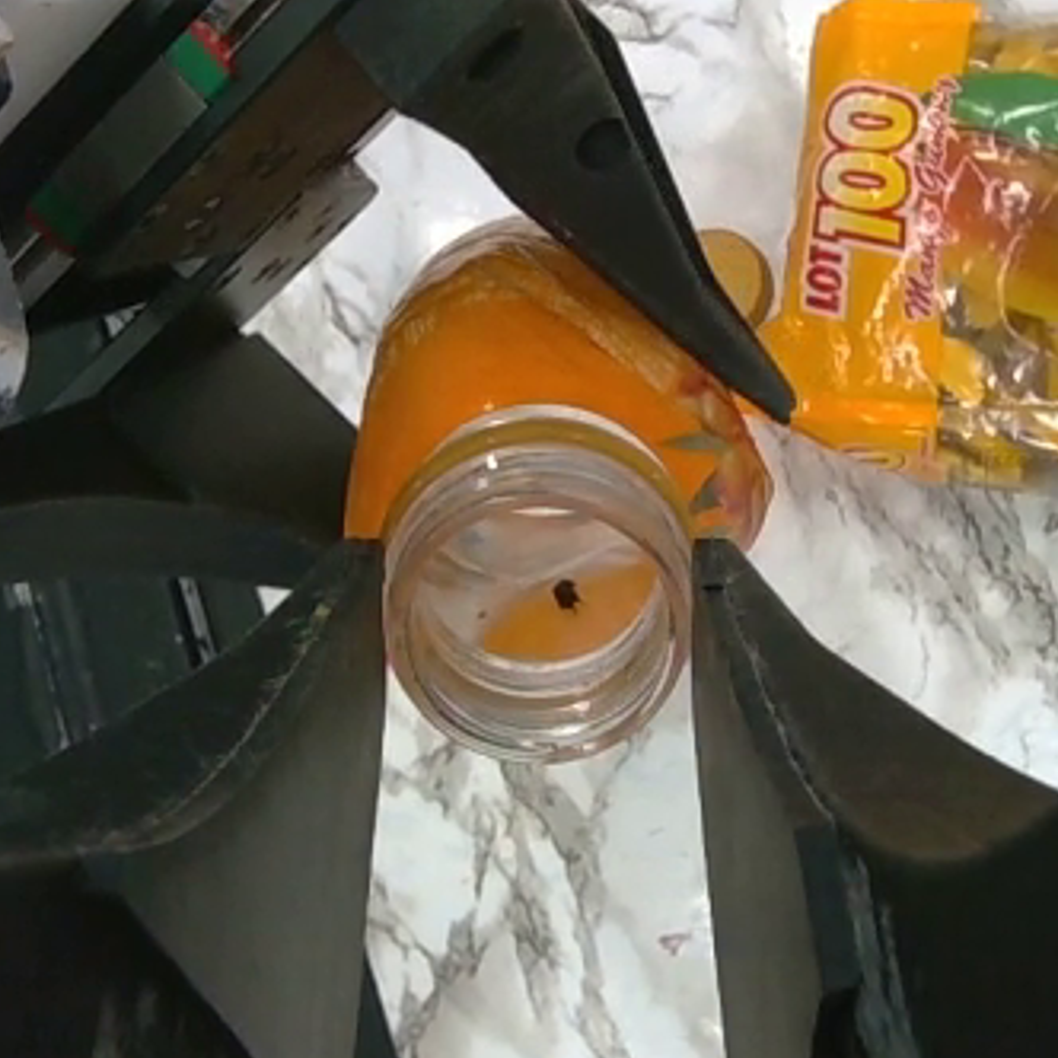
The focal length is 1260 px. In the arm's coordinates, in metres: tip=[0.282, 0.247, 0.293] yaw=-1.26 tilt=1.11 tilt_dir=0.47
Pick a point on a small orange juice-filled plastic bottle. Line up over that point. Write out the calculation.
Small orange juice-filled plastic bottle: at (546, 460)
Spot straight below the gripper: (544, 570)
Gap right in the image ≈ 0.002 m
Gap up in the image ≈ 0.012 m
Image right, in the arm's axes = (cos(yaw), sin(yaw)) = (cos(-1.26), sin(-1.26)) = (0.306, -0.952)
Image up, in the arm's axes = (-sin(yaw), cos(yaw)) = (0.952, 0.306)
Move = gap right × image right + gap up × image up = 0.002 × (0.306, -0.952) + 0.012 × (0.952, 0.306) = (0.012, 0.002) m
Target = tip + move = (0.282, 0.247) + (0.012, 0.002) = (0.294, 0.249) m
Distance to move = √(0.012² + 0.002²) = 0.012 m
Lined up before moving (within 0.02 m)? 0.012 < 0.02, so yes
